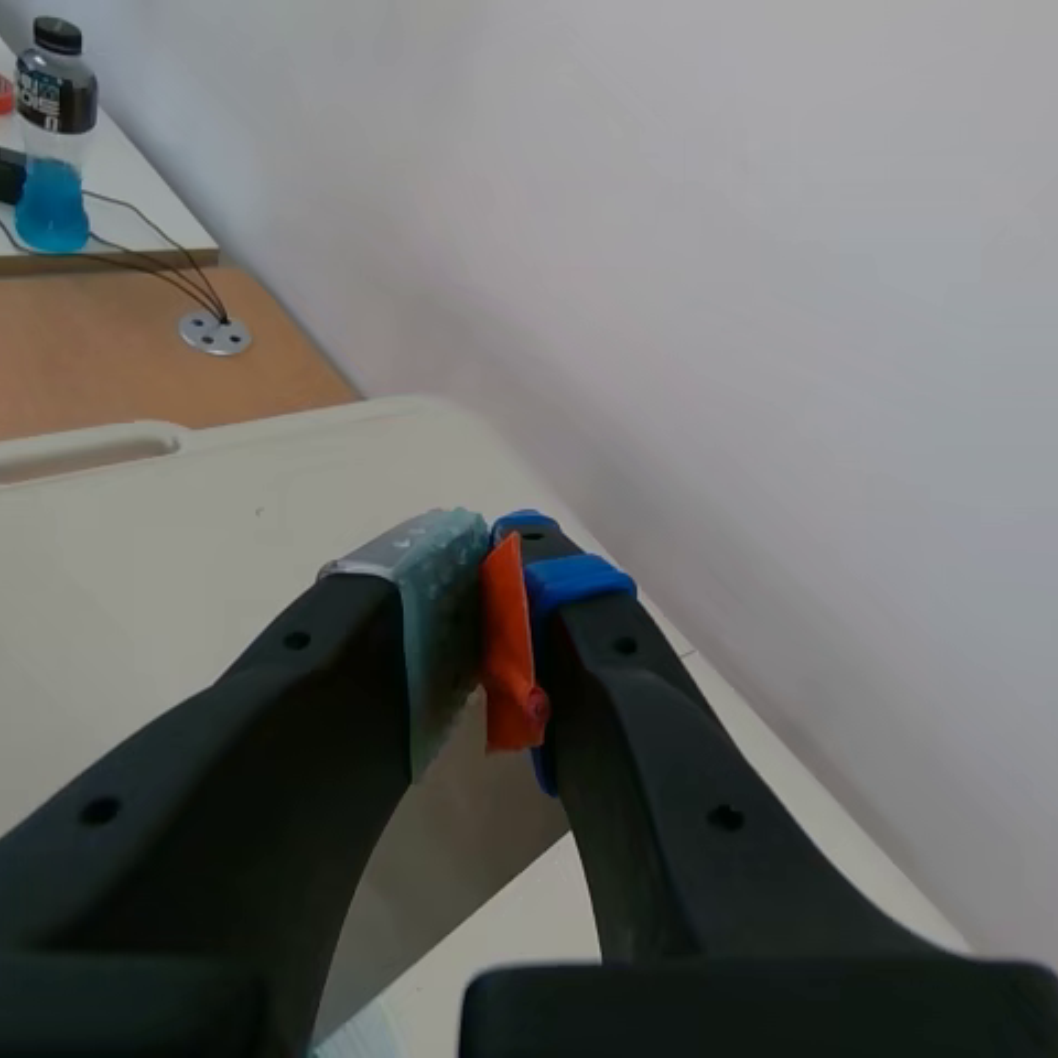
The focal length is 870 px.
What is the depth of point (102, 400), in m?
0.795
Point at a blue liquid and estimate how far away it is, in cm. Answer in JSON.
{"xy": [51, 219], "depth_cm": 88.0}
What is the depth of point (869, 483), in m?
0.594
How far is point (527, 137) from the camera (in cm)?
70.8
